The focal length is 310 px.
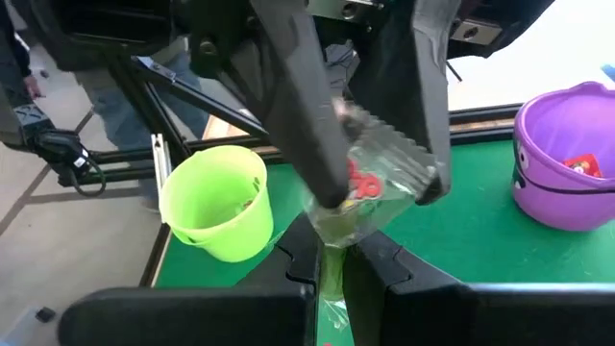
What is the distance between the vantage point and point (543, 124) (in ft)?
1.378

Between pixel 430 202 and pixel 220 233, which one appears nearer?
pixel 430 202

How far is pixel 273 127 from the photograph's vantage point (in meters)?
0.089

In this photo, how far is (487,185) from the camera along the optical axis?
0.475 metres

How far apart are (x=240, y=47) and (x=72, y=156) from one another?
66.2 cm

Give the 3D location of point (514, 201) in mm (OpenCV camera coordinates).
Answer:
(303, 44, 450)

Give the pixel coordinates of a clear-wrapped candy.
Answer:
(370, 187)

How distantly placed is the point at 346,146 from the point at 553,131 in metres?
0.490

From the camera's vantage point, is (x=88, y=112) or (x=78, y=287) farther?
(x=88, y=112)

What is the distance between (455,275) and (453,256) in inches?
1.06

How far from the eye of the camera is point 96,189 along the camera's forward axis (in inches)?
24.67

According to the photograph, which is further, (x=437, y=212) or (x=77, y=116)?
(x=77, y=116)

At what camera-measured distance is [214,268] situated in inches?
18.10

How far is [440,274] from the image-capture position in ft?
0.204

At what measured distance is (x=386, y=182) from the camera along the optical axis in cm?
7.6

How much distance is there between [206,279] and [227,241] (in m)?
0.094

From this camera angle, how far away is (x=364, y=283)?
72mm

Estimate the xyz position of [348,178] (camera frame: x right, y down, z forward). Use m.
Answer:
(0.010, 0.002, 0.073)
